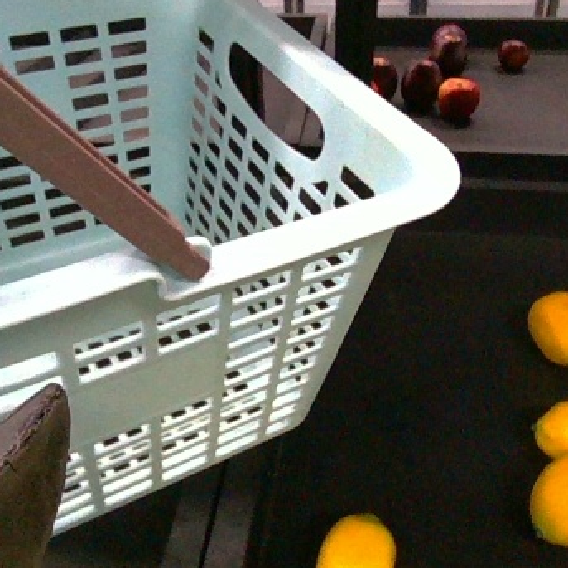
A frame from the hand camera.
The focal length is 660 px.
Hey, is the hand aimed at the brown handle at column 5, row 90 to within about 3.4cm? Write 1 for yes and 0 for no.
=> 0
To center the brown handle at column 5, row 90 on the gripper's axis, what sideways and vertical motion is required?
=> Left by 7.3cm; up by 2.9cm.
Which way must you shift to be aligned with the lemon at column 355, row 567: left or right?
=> Right.
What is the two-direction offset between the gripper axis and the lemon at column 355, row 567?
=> Right by 4.0cm; down by 33.8cm.
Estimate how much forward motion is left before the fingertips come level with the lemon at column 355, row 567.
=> 21.2cm.
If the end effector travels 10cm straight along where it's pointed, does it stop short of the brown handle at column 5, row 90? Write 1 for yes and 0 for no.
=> 0
